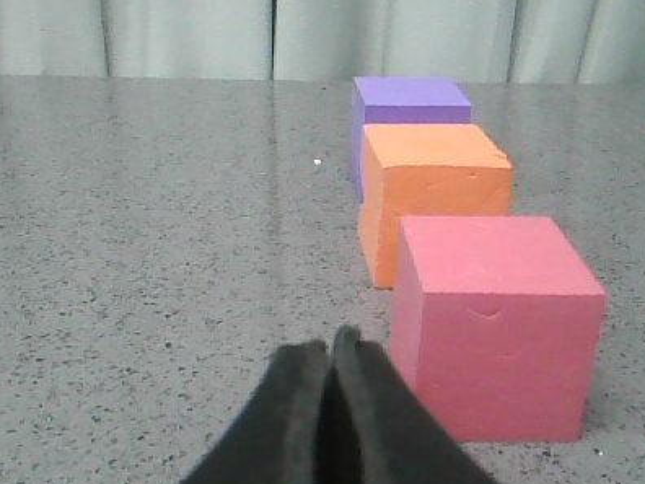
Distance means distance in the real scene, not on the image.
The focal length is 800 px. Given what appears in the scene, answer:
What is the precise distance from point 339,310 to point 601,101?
1.352 ft

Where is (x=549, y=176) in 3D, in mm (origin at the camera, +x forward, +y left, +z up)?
(512, -146, 42)

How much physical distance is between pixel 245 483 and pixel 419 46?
0.650 metres

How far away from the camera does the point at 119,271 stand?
387mm

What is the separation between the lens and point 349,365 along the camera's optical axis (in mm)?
108

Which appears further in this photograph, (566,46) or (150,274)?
(566,46)

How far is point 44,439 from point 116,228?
168 mm

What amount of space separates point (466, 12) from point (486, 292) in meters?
0.472

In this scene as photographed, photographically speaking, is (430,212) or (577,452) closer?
(577,452)

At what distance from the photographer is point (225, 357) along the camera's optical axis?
0.325 m

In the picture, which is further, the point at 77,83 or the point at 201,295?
the point at 77,83

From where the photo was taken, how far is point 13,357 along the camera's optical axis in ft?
1.060

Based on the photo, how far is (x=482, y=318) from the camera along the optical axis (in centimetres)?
26.2

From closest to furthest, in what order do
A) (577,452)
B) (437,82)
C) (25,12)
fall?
(577,452)
(437,82)
(25,12)

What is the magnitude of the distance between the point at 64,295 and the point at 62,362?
5.4 cm

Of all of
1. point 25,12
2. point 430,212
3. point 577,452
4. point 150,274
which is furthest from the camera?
point 25,12

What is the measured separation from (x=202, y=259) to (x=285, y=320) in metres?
0.070

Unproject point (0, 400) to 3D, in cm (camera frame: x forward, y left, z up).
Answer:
(29.9, 11.8, -5.8)

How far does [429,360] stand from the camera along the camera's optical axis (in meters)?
0.270

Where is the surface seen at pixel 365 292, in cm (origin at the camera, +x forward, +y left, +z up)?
(37.5, -2.0, -2.4)

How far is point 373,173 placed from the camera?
37.3 centimetres

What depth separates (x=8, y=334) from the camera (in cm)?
33.7

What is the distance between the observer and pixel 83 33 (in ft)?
2.228
